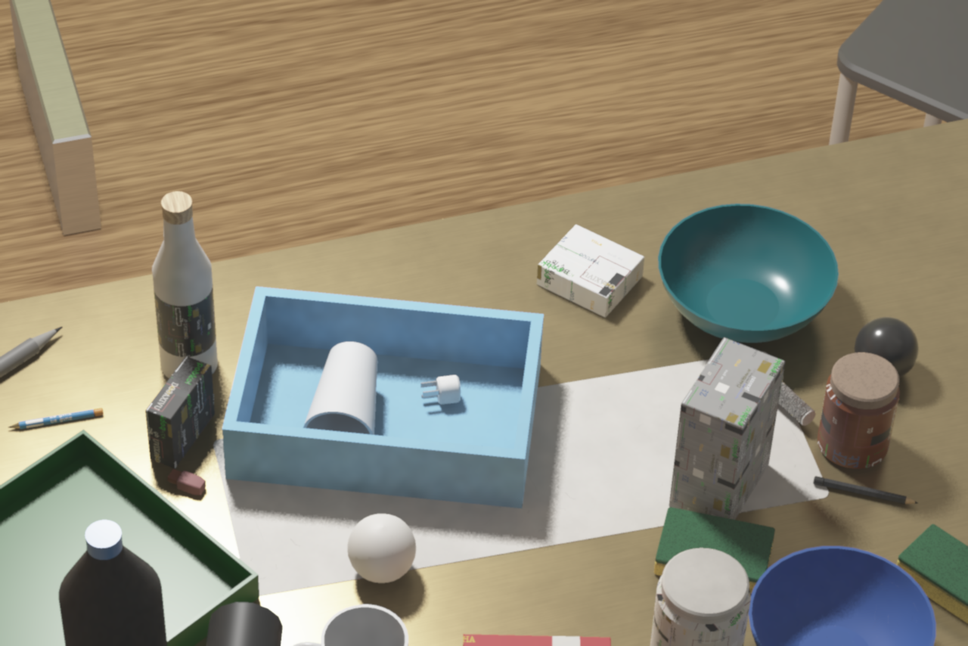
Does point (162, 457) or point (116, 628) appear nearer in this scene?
point (116, 628)

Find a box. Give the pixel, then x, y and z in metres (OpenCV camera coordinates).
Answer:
[726, 430], at (0.232, 0.103, 2.544)

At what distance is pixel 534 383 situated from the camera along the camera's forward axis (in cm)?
267.1

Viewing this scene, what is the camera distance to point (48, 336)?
2786 millimetres

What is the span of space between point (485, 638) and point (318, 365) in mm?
450

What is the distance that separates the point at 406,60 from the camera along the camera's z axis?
4.558 meters

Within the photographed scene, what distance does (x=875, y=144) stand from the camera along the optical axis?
10.006ft

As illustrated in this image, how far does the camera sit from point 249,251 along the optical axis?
4.222 meters

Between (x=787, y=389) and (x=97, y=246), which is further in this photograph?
(x=97, y=246)

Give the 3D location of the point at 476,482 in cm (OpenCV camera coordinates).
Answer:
(-0.7, 15.9, 263.4)

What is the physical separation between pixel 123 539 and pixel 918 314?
0.888m

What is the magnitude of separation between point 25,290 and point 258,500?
1.591 metres

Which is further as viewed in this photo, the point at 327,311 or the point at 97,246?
the point at 97,246

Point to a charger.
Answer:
(444, 389)

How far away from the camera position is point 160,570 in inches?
101.73

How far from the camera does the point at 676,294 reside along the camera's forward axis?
9.304 ft

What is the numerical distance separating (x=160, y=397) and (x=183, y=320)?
9.2cm

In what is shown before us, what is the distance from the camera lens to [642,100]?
14.771ft

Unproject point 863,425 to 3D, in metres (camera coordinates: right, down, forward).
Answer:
(0.378, 0.102, 2.649)
